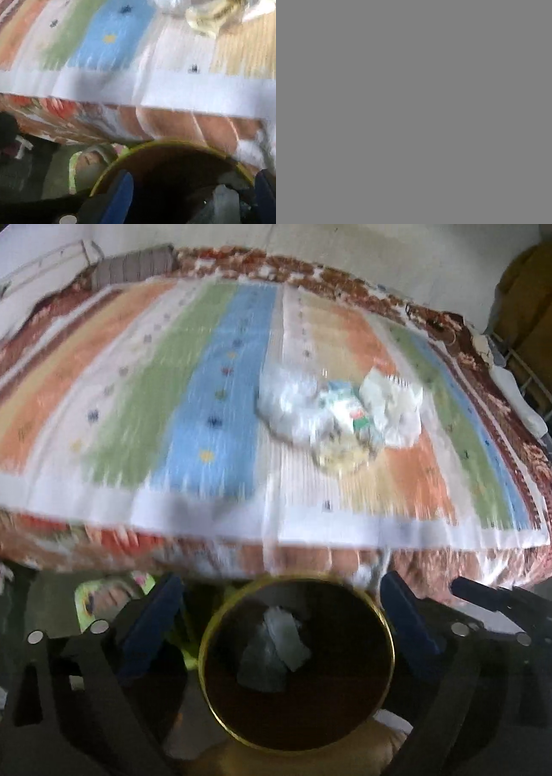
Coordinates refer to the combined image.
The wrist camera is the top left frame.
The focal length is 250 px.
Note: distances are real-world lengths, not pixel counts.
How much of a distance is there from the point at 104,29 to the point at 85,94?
108 millimetres

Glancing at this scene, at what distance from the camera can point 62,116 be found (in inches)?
15.43

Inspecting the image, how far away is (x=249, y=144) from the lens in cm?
22.8

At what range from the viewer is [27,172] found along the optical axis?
0.971 m

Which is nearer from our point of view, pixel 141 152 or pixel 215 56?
pixel 215 56

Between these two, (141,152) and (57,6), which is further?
(57,6)

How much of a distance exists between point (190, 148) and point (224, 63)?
0.352 feet

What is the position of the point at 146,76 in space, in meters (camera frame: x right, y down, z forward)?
(0.009, -0.041, 0.284)

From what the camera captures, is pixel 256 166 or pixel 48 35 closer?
pixel 256 166

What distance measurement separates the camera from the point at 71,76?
1.159ft

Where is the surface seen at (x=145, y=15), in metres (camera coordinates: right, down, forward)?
(0.006, -0.140, 0.336)

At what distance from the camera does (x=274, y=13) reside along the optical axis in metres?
0.237

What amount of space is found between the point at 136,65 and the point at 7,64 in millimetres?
369

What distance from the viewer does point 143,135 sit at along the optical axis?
0.312 m

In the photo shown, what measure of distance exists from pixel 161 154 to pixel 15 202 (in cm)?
89.3

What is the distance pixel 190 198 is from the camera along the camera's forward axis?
49.0 cm

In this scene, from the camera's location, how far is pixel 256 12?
23.6 centimetres

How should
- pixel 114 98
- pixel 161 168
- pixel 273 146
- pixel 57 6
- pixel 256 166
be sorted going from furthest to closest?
pixel 57 6
pixel 161 168
pixel 114 98
pixel 256 166
pixel 273 146

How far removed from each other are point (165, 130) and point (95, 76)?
12.2cm

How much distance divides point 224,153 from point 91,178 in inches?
16.57

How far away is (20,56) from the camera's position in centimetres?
48.0

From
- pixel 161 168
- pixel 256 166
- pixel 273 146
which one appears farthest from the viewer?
pixel 161 168

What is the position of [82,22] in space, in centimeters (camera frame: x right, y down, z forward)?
(-10.4, -15.5, 40.8)
